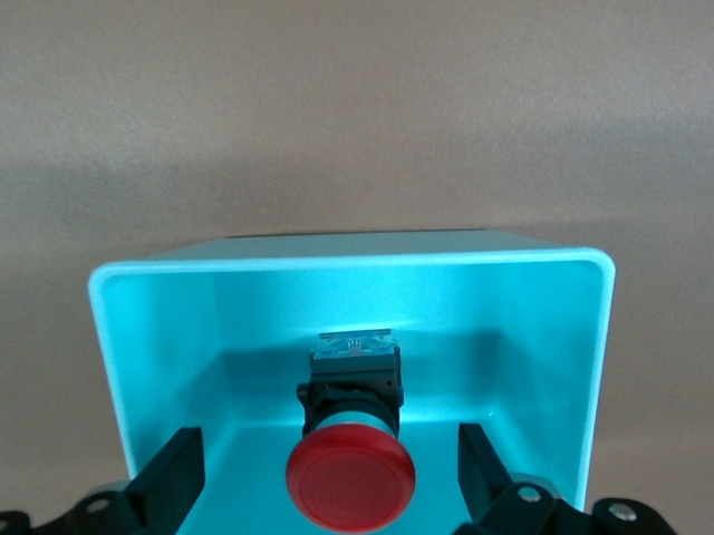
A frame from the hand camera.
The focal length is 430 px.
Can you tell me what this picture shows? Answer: A bright blue open bin holds a push button with a round red cap and a black body, with two black gripper fingers reaching in from the bottom edge.
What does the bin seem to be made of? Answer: Smooth plastic
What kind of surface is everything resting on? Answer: A plain greyish-beige surface
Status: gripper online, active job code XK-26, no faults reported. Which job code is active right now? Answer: XK-26
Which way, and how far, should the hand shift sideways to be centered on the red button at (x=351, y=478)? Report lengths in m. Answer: The left/right gap between the gripper fingers and the red button at (x=351, y=478) measures 0.008 m to the right.
